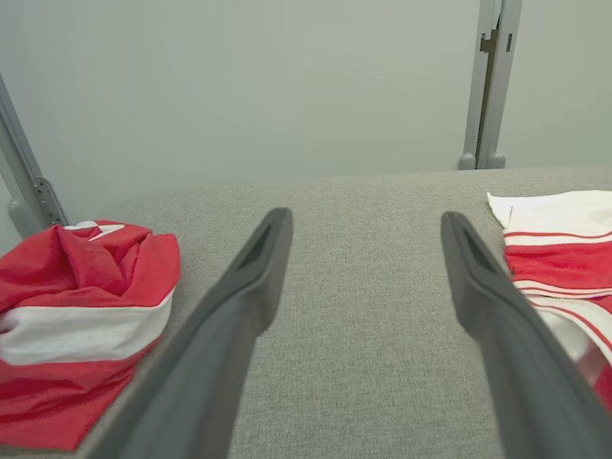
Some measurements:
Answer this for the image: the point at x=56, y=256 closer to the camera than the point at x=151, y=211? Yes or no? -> yes
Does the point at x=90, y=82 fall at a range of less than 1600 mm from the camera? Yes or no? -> yes
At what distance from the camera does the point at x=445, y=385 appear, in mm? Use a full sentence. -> The point at x=445, y=385 lies at roughly 221 mm from the camera.
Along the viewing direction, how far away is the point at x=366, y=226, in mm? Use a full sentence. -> From where the picture was taken, the point at x=366, y=226 is about 365 mm away.
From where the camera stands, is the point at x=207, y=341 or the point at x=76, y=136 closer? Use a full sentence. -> The point at x=207, y=341 and the point at x=76, y=136 differ in depth, and the closer of them is the point at x=207, y=341.
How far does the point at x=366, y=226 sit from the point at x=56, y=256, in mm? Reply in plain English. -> Straight-line distance, the point at x=56, y=256 to the point at x=366, y=226: 244 mm.
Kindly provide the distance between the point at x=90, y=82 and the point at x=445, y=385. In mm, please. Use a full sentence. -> A straight line from the point at x=90, y=82 to the point at x=445, y=385 would be 862 mm long.
